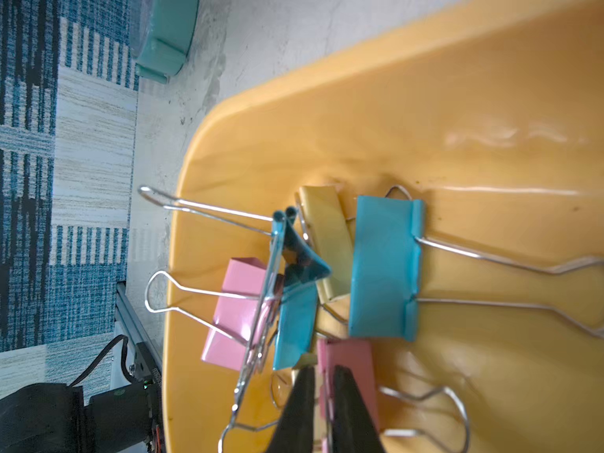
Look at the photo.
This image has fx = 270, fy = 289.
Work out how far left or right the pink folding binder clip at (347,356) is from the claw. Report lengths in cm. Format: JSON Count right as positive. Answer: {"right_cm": 0.9}
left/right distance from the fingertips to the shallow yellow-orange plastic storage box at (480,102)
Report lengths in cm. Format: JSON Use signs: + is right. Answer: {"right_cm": 3.3}
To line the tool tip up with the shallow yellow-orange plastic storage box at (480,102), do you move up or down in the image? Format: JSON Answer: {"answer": "up"}
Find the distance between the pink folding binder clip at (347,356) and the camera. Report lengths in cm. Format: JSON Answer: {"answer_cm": 10.4}
